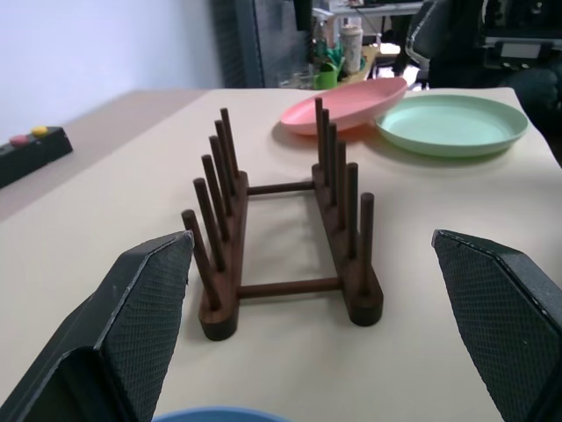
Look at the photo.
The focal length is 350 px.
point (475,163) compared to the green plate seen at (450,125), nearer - Point (475,163).
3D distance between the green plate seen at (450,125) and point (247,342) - 434mm.
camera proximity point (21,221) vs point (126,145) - Point (21,221).
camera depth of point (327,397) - 196mm.
